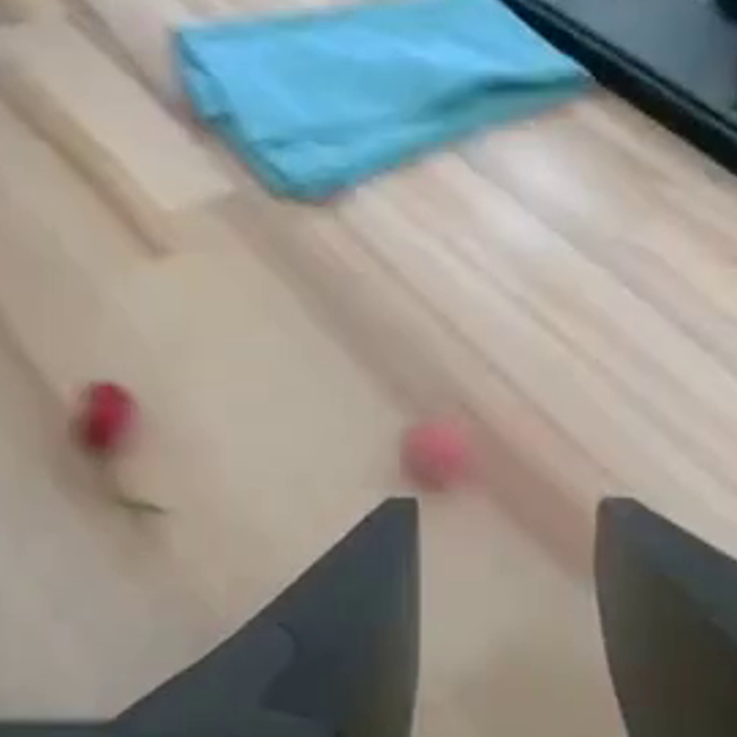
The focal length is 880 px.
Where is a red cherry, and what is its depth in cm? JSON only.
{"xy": [107, 406], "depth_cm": 34.4}
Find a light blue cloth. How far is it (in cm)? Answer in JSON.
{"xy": [338, 88], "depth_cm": 52.1}
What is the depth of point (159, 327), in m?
0.397
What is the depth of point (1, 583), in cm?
31.1
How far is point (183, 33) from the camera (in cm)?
53.4
